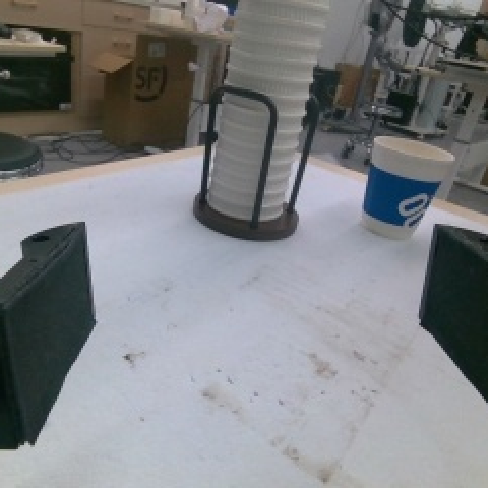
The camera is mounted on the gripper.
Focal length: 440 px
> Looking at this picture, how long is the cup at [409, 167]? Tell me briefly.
0.103 meters.
